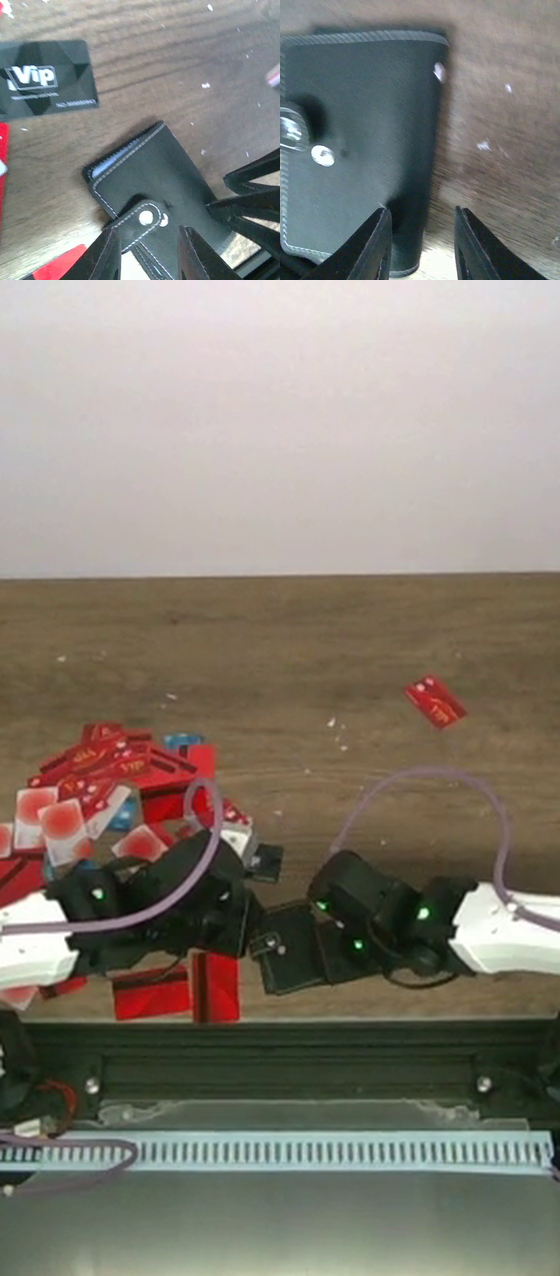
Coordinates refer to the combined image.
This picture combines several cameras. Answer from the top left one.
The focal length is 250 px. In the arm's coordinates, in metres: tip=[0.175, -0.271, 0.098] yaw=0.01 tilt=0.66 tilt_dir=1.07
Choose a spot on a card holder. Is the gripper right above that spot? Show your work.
Card holder: at (152, 170)
Where the gripper would land: (111, 219)
Error right in the image ≈ 0.029 m
Error up in the image ≈ 0.033 m
Image right, in the arm's axes = (cos(yaw), sin(yaw)) = (cos(0.01), sin(0.01)) = (1.000, 0.010)
Image up, in the arm's axes = (-sin(yaw), cos(yaw)) = (-0.010, 1.000)
Move = error right * image right + error up * image up = 0.029 * (1.000, 0.010) + 0.033 * (-0.010, 1.000) = (0.029, 0.033) m
Target = tip + move = (0.175, -0.271) + (0.029, 0.033) = (0.204, -0.238) m
Length of the move = sqrt(0.029^2 + 0.033^2) = 0.044 m
Lined up (within 0.02 m)? 0.044 >= 0.02, so no
